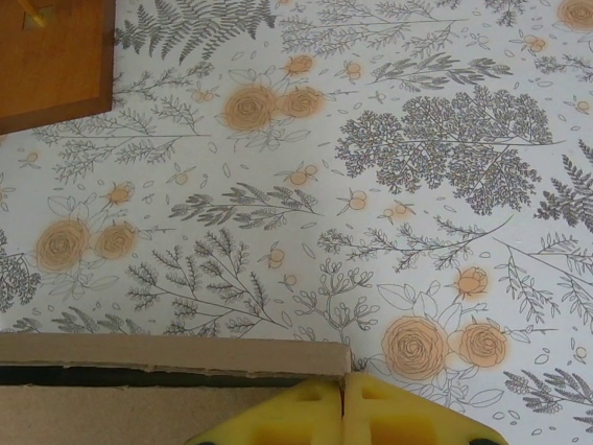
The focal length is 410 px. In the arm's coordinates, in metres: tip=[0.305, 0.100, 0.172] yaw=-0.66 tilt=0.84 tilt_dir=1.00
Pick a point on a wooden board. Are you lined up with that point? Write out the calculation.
Wooden board: at (56, 66)
Spot straight below the gripper: (366, 406)
Error right in the picture: about -0.245 m
Error up in the picture: about 0.265 m
Picture right, in the arm's axes = (cos(yaw), sin(yaw)) = (cos(-0.66), sin(-0.66)) = (0.790, -0.613)
Picture up, in the arm's axes = (-sin(yaw), cos(yaw)) = (0.613, 0.790)
Move = error right * picture right + error up * picture up = -0.245 * (0.790, -0.613) + 0.265 * (0.613, 0.790) = (-0.031, 0.360) m
Target = tip + move = (0.305, 0.100) + (-0.031, 0.360) = (0.274, 0.460) m
Distance to move = sqrt((-0.031)^2 + 0.360^2) = 0.361 m
Lined up (within 0.02 m)? 0.361 >= 0.02, so no
